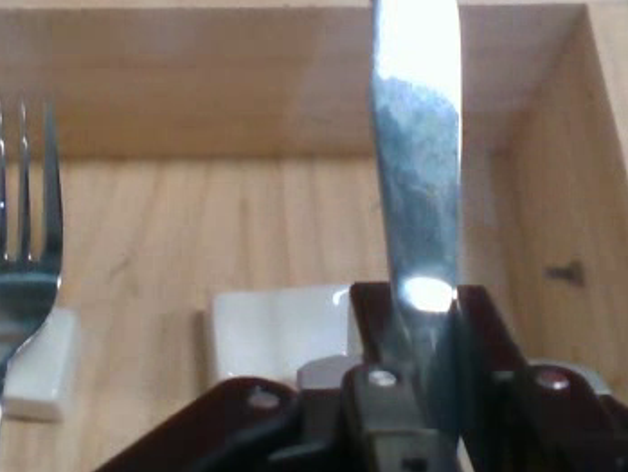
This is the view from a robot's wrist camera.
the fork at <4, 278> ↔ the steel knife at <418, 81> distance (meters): 0.20
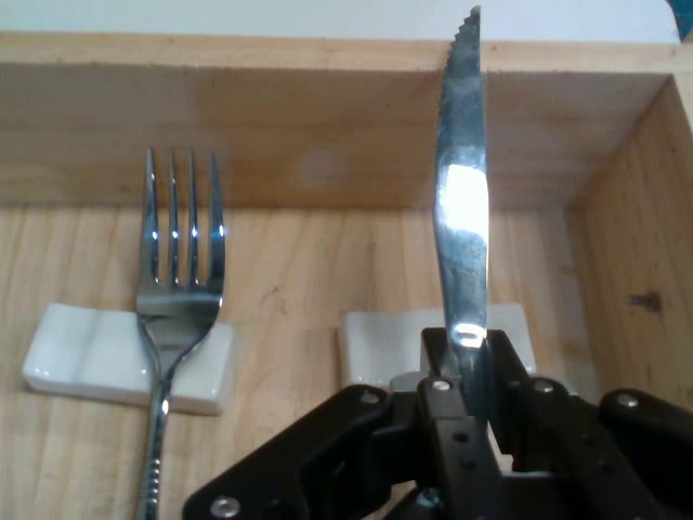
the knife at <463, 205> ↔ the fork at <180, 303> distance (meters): 0.12
